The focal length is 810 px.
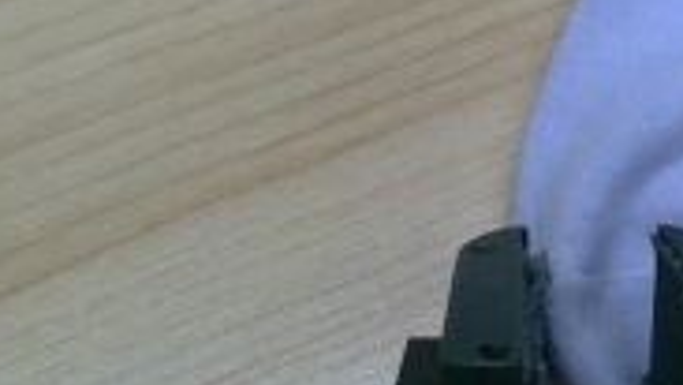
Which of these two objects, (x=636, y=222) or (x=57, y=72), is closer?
(x=636, y=222)

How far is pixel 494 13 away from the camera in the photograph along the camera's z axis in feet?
0.453

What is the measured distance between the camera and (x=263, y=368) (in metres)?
0.117

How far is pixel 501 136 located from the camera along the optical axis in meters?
0.127

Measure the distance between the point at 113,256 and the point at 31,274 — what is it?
0.039ft

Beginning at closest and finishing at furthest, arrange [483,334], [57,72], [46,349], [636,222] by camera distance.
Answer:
[483,334], [636,222], [46,349], [57,72]

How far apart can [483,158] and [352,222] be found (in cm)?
2.3

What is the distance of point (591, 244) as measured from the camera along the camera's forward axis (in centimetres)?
9.7

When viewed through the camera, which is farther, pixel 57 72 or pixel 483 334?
pixel 57 72

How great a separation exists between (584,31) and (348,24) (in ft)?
0.132

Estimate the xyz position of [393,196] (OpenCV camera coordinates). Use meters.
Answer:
(0.008, 0.001, 0.126)

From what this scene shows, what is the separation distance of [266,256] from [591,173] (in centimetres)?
5.0

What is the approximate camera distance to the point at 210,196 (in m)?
0.131

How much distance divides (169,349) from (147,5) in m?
0.061

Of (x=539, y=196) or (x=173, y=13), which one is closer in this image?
(x=539, y=196)

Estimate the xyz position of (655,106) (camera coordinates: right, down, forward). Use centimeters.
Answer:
(4.3, -1.2, 10.6)

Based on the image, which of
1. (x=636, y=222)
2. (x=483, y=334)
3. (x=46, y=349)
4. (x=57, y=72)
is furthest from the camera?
(x=57, y=72)

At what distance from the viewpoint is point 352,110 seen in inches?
5.27

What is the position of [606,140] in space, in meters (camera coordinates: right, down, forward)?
(0.035, -0.007, 0.104)

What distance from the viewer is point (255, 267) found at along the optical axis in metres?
0.124

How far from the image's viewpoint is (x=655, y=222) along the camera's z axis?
9.8cm

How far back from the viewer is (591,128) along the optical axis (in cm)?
10.6
